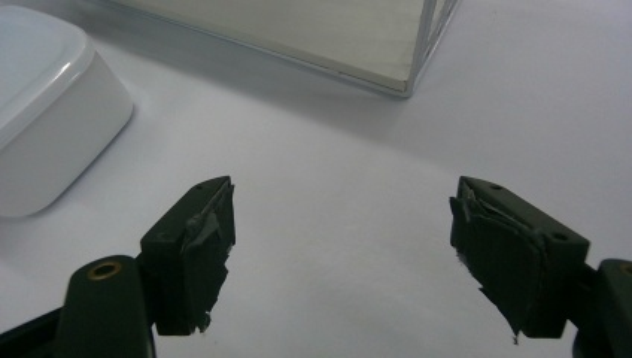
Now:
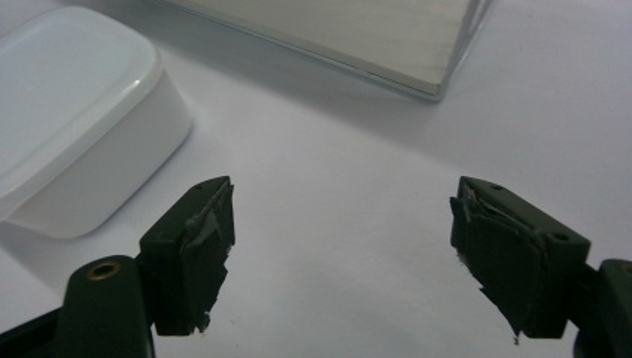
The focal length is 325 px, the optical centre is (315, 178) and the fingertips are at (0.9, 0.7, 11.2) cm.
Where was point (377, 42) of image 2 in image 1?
[345, 42]
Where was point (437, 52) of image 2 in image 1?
[404, 50]
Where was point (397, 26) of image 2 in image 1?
[364, 25]
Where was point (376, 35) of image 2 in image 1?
[343, 34]
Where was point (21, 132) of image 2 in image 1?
out of view
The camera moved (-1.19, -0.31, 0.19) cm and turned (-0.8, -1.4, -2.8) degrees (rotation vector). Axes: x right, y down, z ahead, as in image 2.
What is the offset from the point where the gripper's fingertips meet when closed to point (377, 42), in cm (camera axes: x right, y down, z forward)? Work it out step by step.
Same point in image 1: (345, 42)
Lens distortion: small
With the camera's turn undone = (345, 42) rotated by (0.8, 1.4, 2.8) degrees = (360, 38)
Disparity in x = 360 - 377 = -17 px
Pixels from centre = 360 - 315 = 45 px
Depth = (focal length · move right - pixels from centre · move ahead) / disparity = (325 · (-1.19) - 45 · 0.19) / (-17) = (-386.75 - 8.55) / (-17) = -395.3 / (-17) = 23.3 cm
Right of the camera = (x - centre x) · depth / focal length = (377 - 315) · 23.3 / 325 = 4.4 cm
Down from the camera = (y - centre y) · depth / focal length = (42 - 178) · 23.3 / 325 = -9.8 cm
From the fingertips = (right, down, depth) - fingertips = (4.4, -9.8, 23.3) - (0.9, 0.7, 11.2) = (3.5, -10.5, 12.1) cm
Is that point where the fingertips would close? no
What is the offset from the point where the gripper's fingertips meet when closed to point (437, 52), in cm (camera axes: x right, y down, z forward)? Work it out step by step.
Same point in image 1: (404, 50)
Lens distortion: small
With the camera's turn undone = (404, 50) rotated by (0.8, 1.4, 2.8) degrees = (419, 49)
Disparity in x = 419 - 437 = -18 px
Pixels from centre = 419 - 315 = 104 px
Depth = (focal length · move right - pixels from centre · move ahead) / disparity = (325 · (-1.19) - 104 · 0.19) / (-18) = (-386.75 - 19.76) / (-18) = -406.51 / (-18) = 22.6 cm
Right of the camera = (x - centre x) · depth / focal length = (437 - 315) · 22.6 / 325 = 8.5 cm
Down from the camera = (y - centre y) · depth / focal length = (52 - 178) · 22.6 / 325 = -8.8 cm
From the fingertips = (right, down, depth) - fingertips = (8.5, -8.8, 22.6) - (0.9, 0.7, 11.2) = (7.6, -9.5, 11.4) cm
Is that point where the fingertips would close? no
